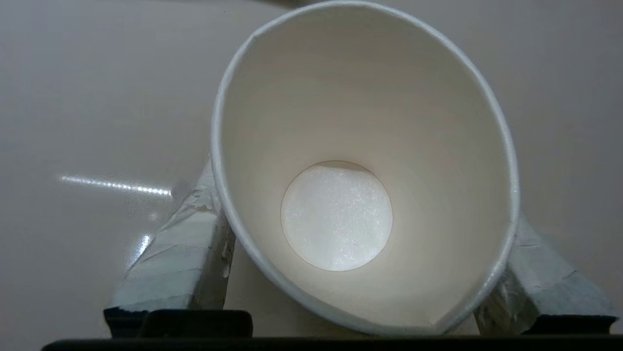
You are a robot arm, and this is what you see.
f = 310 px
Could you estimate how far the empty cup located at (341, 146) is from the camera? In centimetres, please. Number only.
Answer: 14.2
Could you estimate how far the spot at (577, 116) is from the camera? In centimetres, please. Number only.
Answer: 17.8
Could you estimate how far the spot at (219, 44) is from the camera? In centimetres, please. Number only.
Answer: 19.9
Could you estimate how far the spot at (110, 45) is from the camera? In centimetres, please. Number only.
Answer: 20.0
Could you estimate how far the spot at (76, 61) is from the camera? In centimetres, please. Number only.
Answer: 19.6
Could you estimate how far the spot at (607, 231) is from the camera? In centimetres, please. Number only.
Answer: 15.7
